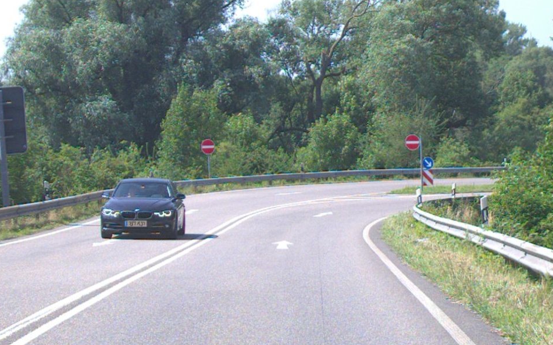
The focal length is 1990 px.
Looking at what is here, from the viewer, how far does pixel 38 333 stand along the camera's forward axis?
1842cm

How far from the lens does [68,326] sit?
19236 millimetres

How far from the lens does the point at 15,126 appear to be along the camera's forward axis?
188 feet

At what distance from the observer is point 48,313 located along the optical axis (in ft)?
68.1

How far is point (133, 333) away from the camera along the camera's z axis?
18.5m

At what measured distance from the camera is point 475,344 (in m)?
17.5

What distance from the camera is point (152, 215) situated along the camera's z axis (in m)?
47.2

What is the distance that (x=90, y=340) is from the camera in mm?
17788

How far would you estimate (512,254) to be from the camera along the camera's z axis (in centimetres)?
3260
